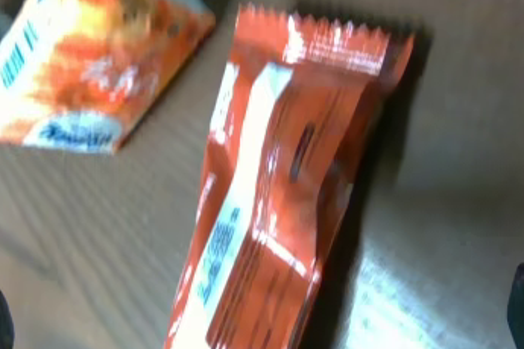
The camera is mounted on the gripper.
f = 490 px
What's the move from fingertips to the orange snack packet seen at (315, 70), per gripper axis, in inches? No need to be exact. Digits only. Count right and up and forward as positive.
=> [+1, +1, +2]
